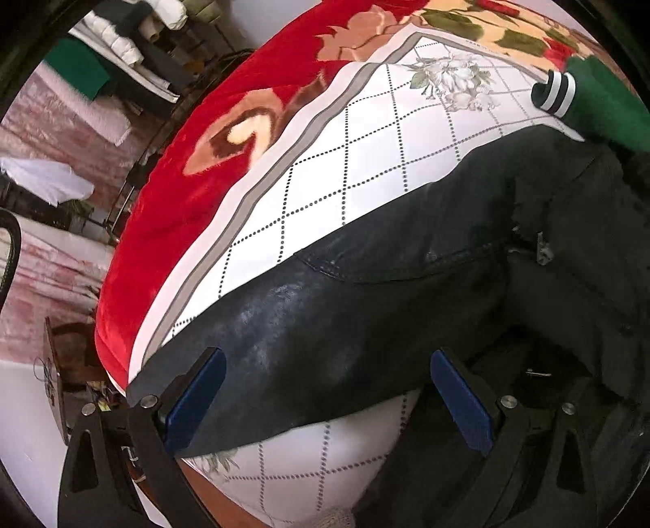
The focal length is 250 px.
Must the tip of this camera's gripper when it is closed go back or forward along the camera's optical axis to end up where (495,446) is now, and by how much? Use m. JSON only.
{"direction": "back", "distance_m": 0.085}

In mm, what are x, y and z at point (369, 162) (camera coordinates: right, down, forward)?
(39, -106, 216)

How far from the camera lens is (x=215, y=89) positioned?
1.029 feet

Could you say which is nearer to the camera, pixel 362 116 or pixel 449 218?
pixel 449 218

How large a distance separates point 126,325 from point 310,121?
353 mm

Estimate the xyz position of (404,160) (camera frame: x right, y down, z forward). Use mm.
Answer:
(71, -106, 206)

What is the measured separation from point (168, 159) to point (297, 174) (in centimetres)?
23.9

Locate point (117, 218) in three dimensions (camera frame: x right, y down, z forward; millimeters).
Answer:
(-1182, -317, 1002)

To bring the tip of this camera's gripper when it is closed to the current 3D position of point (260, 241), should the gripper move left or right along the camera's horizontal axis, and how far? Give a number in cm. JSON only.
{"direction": "left", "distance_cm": 6.3}

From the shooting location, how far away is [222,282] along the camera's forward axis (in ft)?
0.756

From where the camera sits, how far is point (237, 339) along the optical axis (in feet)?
0.595

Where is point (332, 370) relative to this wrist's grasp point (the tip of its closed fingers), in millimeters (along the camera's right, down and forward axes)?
(4, 29, 27)

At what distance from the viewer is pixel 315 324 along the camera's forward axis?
0.169m

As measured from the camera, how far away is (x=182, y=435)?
6.4cm

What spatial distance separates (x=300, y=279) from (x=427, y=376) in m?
0.115

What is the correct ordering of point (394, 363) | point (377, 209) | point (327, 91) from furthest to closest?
point (327, 91)
point (377, 209)
point (394, 363)

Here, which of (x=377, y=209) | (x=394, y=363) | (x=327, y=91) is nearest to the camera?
(x=394, y=363)

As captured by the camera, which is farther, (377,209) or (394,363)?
(377,209)

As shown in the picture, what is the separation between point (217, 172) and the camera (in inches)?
10.25

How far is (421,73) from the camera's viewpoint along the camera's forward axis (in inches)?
8.83

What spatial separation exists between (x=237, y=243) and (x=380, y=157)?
162 millimetres

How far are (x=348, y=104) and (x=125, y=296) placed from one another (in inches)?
15.15

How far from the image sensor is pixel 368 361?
0.504 ft

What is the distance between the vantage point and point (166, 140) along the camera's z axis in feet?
3.341

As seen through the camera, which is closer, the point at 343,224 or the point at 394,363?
the point at 394,363

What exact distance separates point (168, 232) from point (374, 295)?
26.1cm

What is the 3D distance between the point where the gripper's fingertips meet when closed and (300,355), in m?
0.045
